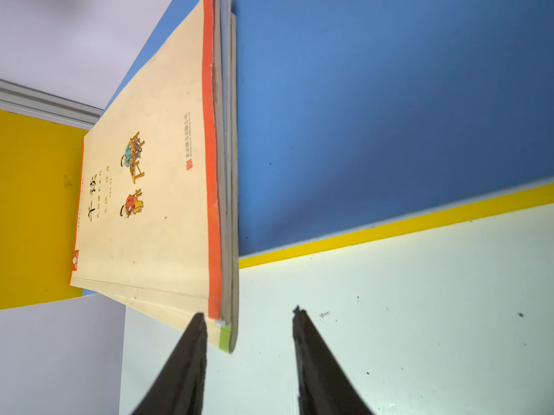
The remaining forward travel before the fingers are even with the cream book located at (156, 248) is 6 centimetres.
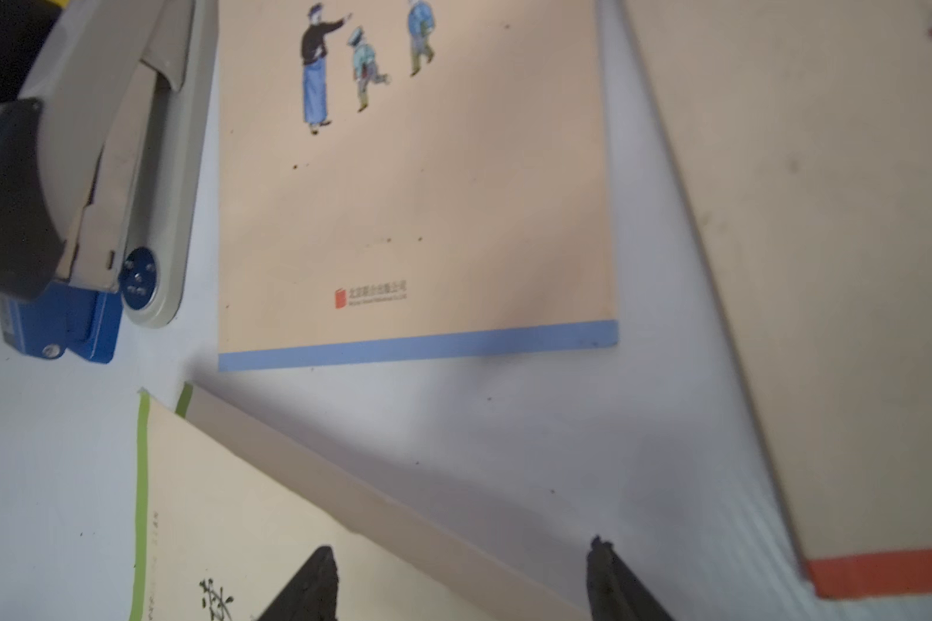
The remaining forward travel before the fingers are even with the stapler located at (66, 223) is 9 centimetres.
